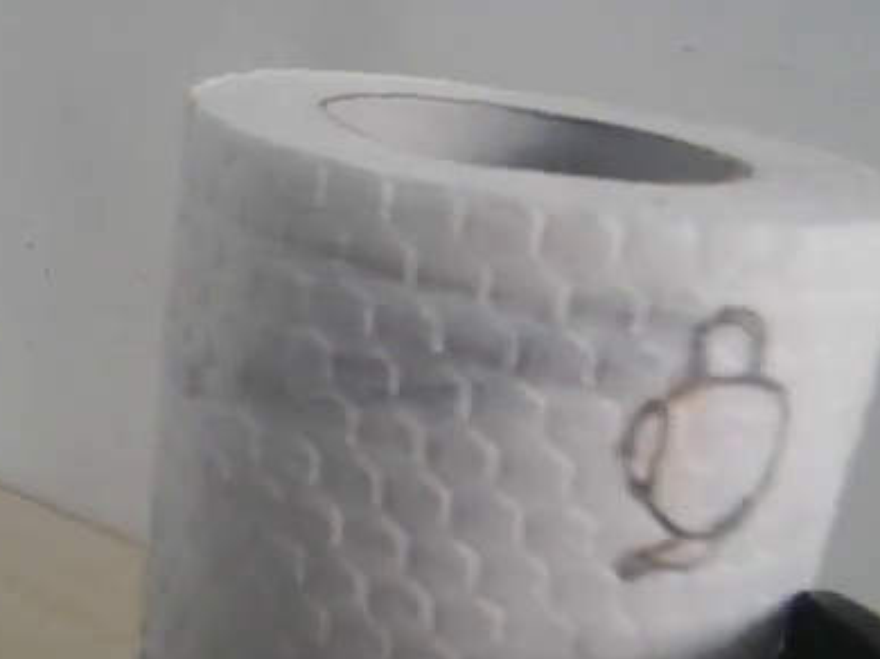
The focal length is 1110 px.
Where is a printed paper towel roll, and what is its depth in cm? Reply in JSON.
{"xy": [522, 362], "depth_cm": 9.9}
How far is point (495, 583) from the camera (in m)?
0.105
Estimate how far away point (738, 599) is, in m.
0.110
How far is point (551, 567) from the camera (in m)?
0.104
